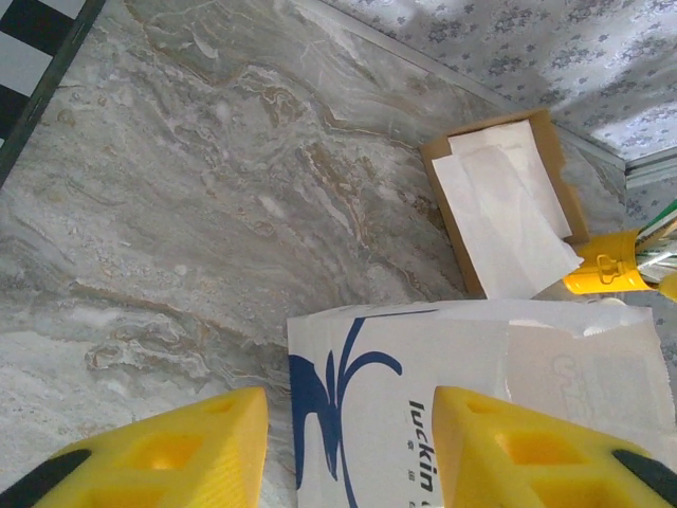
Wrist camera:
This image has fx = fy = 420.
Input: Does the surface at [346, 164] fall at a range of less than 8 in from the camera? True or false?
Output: false
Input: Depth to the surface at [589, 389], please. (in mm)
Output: About 255 mm.
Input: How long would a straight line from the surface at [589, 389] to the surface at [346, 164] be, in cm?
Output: I'd say 34.5 cm.
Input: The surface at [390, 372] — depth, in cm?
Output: Maybe 26.1 cm.
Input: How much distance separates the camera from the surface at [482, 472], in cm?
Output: Around 6.1 cm.
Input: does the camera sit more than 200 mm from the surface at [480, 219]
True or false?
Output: true
